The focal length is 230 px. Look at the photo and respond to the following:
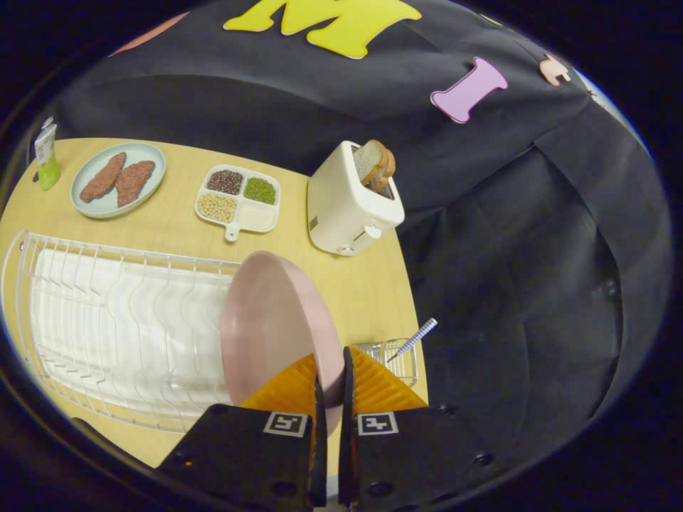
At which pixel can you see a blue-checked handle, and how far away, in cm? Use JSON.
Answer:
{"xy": [419, 336], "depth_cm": 31.7}

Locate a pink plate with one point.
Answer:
(273,327)

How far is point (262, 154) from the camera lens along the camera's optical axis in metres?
0.53

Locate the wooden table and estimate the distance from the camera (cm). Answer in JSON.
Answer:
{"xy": [366, 284], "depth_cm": 49.3}

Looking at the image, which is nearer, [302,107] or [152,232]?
[152,232]

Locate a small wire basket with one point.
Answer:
(398, 355)

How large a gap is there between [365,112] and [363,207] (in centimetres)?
33.6

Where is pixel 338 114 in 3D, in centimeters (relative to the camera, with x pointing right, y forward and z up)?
(-0.5, 45.6, 39.6)

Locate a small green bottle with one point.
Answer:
[47,160]

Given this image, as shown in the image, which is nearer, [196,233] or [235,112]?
[196,233]

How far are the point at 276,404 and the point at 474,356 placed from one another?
0.89 meters

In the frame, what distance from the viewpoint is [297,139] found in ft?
1.67

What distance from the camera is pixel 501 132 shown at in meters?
0.50

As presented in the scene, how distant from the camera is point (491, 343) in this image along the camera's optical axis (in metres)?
0.64

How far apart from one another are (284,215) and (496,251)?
0.72 metres

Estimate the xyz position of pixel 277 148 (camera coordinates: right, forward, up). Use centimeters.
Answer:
(-16.6, 52.2, 32.6)

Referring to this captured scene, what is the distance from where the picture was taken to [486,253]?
28.42 inches

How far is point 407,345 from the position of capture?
1.039ft

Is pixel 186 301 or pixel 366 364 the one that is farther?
pixel 186 301

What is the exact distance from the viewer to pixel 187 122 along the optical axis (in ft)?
1.16

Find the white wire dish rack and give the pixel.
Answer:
(109, 334)

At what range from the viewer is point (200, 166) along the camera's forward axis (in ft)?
1.31

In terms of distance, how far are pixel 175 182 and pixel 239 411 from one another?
47.9 centimetres
